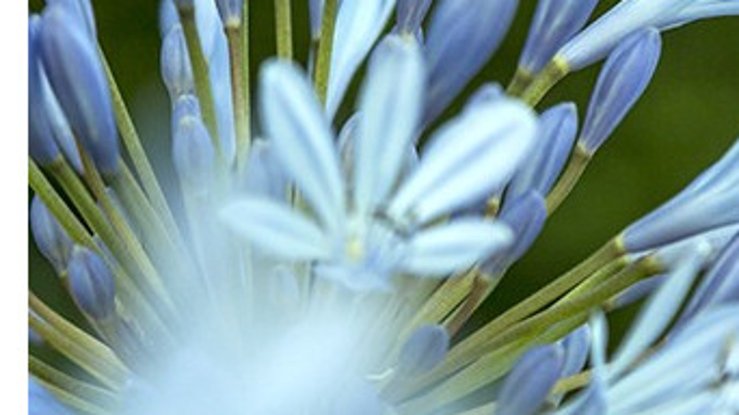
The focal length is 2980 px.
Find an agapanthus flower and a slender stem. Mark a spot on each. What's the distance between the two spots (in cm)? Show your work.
Agapanthus flower: pixel (383, 241), depth ~ 37.1 cm
Slender stem: pixel (515, 342), depth ~ 41.0 cm
Difference across the image ~ 2.2 cm
Depth difference = 41.0 - 37.1 = 3.9 cm
Total distance = sqrt(difference across the image**2 + depth difference**2) = sqrt(2.2**2 + 3.9**2) = 4.5 cm
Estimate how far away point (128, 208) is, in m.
0.417
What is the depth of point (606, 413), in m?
0.380
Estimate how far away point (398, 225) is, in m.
0.370
